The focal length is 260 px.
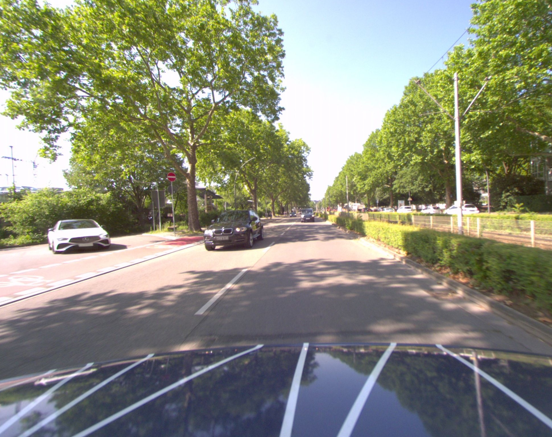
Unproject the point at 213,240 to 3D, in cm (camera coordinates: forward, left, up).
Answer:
(1092, 241, -87)

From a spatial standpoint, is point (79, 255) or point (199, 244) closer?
point (79, 255)

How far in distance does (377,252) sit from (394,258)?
5.39 feet

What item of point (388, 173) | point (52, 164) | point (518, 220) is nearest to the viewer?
point (518, 220)

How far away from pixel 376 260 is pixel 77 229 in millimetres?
14852

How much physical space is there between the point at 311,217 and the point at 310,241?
21.2 meters

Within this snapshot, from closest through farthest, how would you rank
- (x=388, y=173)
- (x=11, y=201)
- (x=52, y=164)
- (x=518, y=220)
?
(x=518, y=220)
(x=52, y=164)
(x=11, y=201)
(x=388, y=173)

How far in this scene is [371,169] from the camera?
6271cm

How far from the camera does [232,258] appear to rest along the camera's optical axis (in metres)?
9.75

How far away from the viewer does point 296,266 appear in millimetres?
7750

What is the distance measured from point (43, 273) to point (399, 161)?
4210cm

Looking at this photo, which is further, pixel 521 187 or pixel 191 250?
pixel 521 187

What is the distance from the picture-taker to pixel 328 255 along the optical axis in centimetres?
924

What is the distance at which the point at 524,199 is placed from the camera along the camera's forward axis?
26.3m

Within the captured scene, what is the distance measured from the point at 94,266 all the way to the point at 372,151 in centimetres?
6321

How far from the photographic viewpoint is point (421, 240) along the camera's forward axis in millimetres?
6214

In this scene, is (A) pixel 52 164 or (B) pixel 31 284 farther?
(A) pixel 52 164

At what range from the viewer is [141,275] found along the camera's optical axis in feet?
27.0

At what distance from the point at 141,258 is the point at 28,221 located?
50.9 ft

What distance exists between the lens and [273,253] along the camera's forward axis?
10.4 meters

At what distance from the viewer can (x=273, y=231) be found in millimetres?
21942

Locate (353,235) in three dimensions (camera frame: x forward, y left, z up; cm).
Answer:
(1472, -470, -98)

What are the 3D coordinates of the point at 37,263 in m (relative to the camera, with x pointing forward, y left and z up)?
(10.64, 8.54, -1.61)
